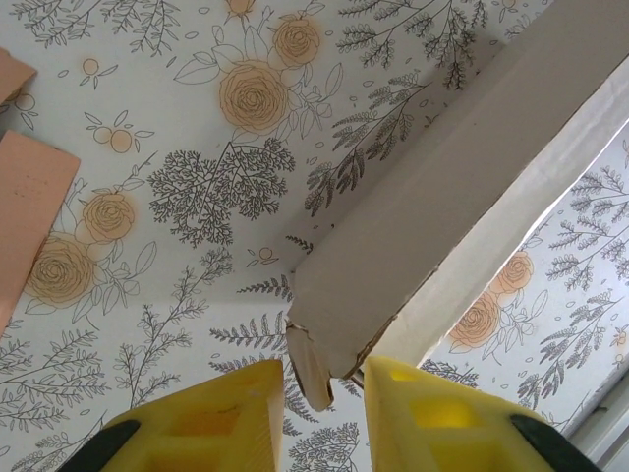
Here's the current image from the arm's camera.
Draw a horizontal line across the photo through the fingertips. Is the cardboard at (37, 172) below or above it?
above
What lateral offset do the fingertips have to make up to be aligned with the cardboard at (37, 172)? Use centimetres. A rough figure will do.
left 15 centimetres
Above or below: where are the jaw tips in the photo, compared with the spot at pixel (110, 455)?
above
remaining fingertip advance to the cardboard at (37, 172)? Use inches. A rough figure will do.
around 5 inches
